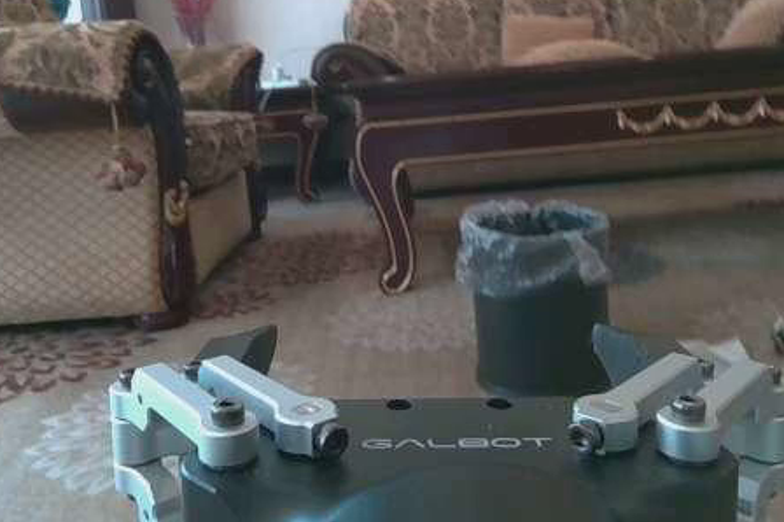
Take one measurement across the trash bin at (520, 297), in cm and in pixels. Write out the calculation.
Real size ≈ 19.9 cm
Opposite edges: (473, 297), (606, 297)
Size in pixels = 606 − 473 = 133 px
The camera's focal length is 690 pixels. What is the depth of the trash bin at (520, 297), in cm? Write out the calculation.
Distance from the camera = focal length × real size / size in pixels = 690 × 19.9 / 133 = 103.2 cm
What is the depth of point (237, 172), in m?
2.108
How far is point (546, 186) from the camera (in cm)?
282.6
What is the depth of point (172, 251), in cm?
149.5
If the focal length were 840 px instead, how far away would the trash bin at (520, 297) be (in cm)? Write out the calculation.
Distance from the camera = focal length × real size / size in pixels = 840 × 19.9 / 133 = 125.7 cm
